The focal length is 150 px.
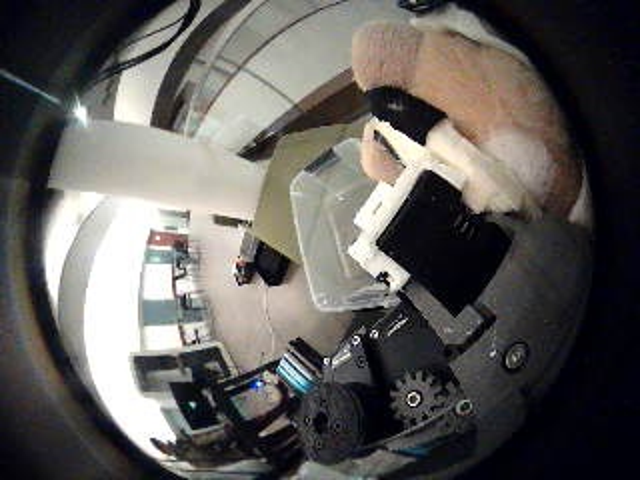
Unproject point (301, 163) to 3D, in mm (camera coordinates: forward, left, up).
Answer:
(803, 96, 417)

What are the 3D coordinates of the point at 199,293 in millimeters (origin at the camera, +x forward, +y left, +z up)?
(3910, 3868, -1850)

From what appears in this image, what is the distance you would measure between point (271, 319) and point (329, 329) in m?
0.808

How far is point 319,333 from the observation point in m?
1.166

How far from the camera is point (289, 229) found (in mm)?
815

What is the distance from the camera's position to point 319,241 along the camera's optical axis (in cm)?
55.1

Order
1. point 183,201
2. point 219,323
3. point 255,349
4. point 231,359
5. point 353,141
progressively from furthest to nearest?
point 219,323
point 231,359
point 255,349
point 183,201
point 353,141

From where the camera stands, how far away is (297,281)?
4.512 ft

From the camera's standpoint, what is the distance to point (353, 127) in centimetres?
61.1

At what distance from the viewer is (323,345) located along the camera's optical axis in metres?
1.128

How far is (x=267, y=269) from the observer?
5.170 ft

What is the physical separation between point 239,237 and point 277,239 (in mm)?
1743

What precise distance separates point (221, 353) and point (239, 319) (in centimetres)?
141.3

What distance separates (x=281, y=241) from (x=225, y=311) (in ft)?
9.007

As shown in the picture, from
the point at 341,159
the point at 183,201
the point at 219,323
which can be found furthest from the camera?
the point at 219,323

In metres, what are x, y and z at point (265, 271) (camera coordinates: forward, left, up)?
(1.599, 0.586, -0.386)

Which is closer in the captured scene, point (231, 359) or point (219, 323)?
point (231, 359)

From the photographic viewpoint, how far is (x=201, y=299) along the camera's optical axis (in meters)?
3.853

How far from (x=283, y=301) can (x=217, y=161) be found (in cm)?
140.1

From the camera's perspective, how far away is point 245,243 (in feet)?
5.584

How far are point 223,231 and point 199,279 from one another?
285.1cm

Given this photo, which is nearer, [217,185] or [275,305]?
[217,185]
